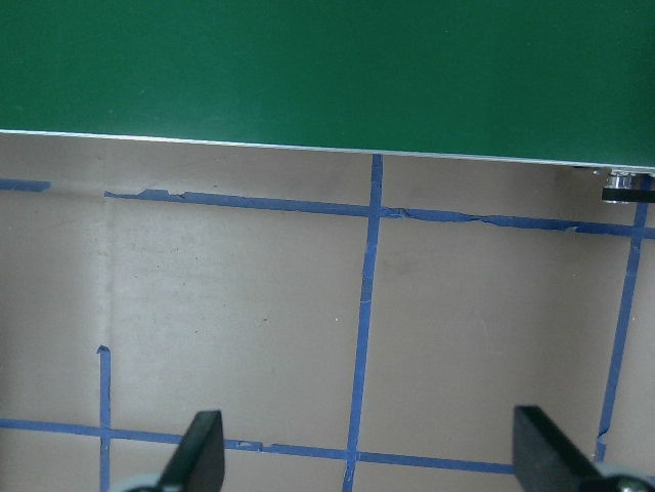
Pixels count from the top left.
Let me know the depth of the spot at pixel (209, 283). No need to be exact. ~18 inches
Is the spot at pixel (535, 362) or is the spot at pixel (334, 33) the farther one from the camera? The spot at pixel (535, 362)
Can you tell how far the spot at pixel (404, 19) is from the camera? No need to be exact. ~14 inches
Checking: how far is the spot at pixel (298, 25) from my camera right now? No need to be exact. ~14 inches
